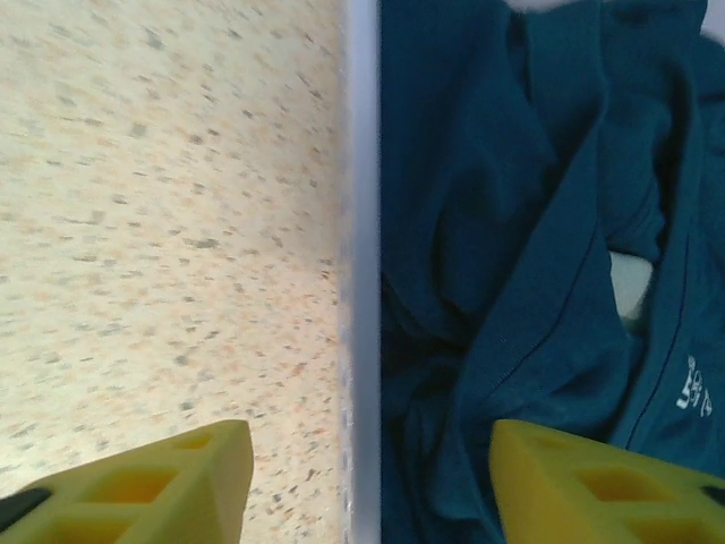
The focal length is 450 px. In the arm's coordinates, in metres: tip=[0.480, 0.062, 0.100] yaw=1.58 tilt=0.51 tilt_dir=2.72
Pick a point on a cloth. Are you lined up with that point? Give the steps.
Cloth: at (552, 141)
Spot straight below the gripper: (320, 366)
Error right in the image ≈ 0.074 m
Error up in the image ≈ 0.080 m
Image right, in the arm's axes = (cos(yaw), sin(yaw)) = (cos(1.58), sin(1.58)) = (-0.009, 1.000)
Image up, in the arm's axes = (-sin(yaw), cos(yaw)) = (-1.000, -0.009)
Move = error right × image right + error up × image up = 0.074 × (-0.009, 1.000) + 0.080 × (-1.000, -0.009) = (-0.081, 0.073) m
Target = tip + move = (0.480, 0.062) + (-0.081, 0.073) = (0.399, 0.135) m
Distance to move = √((-0.081)² + 0.073²) = 0.109 m
Lined up (within 0.02 m)? 0.109 ≥ 0.02, so no
